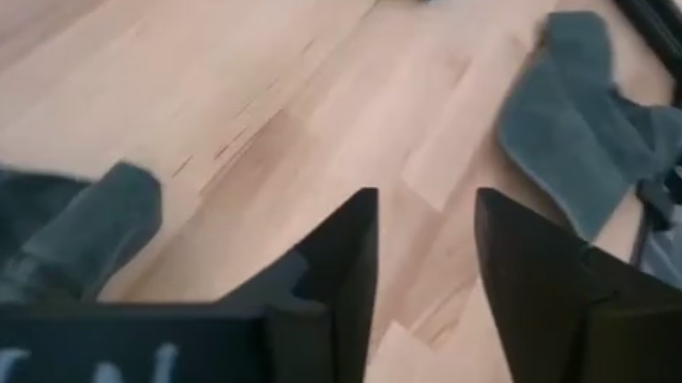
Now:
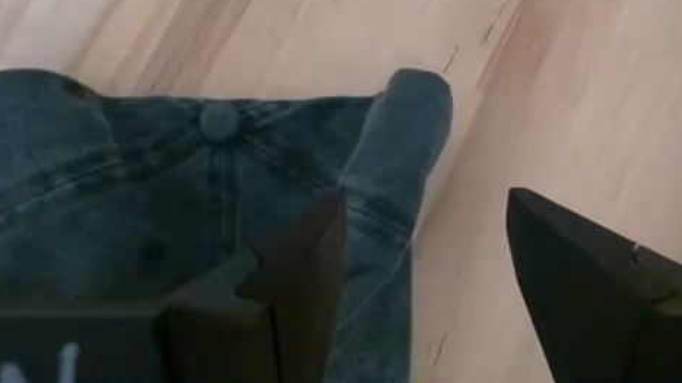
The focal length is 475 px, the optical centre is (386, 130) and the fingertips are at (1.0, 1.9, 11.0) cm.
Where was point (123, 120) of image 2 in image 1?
out of view
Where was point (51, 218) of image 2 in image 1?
out of view
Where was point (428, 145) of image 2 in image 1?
[124, 229]
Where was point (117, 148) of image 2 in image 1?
out of view
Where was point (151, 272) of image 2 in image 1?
out of view
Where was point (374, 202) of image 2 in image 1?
[46, 270]
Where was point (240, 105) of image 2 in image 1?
out of view
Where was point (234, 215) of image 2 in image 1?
out of view
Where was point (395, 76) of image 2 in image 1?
[114, 166]
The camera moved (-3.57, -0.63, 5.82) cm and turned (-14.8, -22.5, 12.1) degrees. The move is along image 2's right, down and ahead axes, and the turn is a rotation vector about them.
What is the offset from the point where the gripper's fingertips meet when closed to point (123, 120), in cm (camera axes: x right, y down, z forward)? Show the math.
In image 1: out of view, so can't triangulate
Estimated depth ≈ 18.7 cm
Right of the camera = (x - centre x) * depth / focal length = (123 - 386) * 18.7 / 475 = -10.4 cm
Down from the camera = (y - centre y) * depth / focal length = (120 - 130) * 18.7 / 475 = -0.4 cm
From the fingertips = (right, down, depth) - fingertips = (-10.4, -0.4, 18.7) - (1.0, 1.9, 11.0) = (-11.4, -2.3, 7.7) cm
Would the fingertips close on that exact spot? no
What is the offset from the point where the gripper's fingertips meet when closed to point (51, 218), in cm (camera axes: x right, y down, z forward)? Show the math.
In image 1: out of view, so can't triangulate
Estimated depth ≈ 14.9 cm
Right of the camera = (x - centre x) * depth / focal length = (51 - 386) * 14.9 / 475 = -10.5 cm
Down from the camera = (y - centre y) * depth / focal length = (218 - 130) * 14.9 / 475 = 2.8 cm
From the fingertips = (right, down, depth) - fingertips = (-10.5, 2.8, 14.9) - (1.0, 1.9, 11.0) = (-11.5, 0.9, 3.9) cm
Would the fingertips close on that exact spot? no
